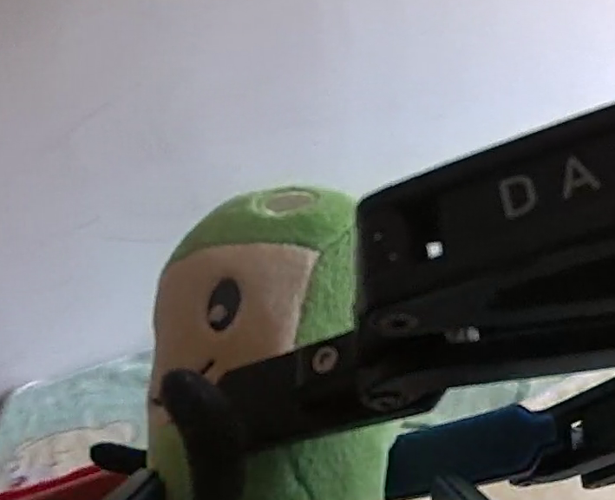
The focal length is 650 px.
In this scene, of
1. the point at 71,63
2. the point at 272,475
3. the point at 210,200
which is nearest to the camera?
the point at 272,475

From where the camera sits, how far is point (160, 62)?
0.640 meters

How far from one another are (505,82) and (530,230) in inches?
28.07

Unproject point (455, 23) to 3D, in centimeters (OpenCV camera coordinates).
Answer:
(16.6, -26.2, 69.3)

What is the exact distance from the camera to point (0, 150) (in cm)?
62.6

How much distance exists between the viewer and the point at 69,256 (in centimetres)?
67.6

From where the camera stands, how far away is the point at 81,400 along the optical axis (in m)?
0.638

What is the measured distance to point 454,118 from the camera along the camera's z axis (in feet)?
2.383

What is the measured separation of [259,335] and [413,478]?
0.063 metres

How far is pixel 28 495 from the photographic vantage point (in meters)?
0.292

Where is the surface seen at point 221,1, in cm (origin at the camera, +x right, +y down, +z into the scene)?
(-8.8, -26.0, 63.5)

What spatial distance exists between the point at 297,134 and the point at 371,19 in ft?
0.498

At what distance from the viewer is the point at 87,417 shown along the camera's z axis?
1.970ft

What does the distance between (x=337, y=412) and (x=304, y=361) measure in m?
0.012

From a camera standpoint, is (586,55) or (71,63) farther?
(586,55)

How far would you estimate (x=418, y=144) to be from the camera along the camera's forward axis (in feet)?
2.385

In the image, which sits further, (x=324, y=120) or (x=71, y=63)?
(x=324, y=120)

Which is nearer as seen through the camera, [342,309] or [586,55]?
[342,309]

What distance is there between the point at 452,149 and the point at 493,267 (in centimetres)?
68.8

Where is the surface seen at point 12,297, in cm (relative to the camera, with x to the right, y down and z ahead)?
(-33.1, 4.6, 67.2)

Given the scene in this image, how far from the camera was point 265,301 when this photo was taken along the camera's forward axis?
0.459 feet

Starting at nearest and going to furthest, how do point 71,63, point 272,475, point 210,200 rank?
point 272,475 < point 71,63 < point 210,200

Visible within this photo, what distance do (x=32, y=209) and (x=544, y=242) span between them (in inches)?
26.24
